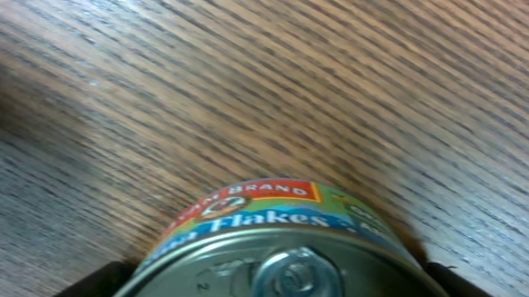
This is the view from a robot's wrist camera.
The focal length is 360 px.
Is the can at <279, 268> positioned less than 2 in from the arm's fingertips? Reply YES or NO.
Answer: YES
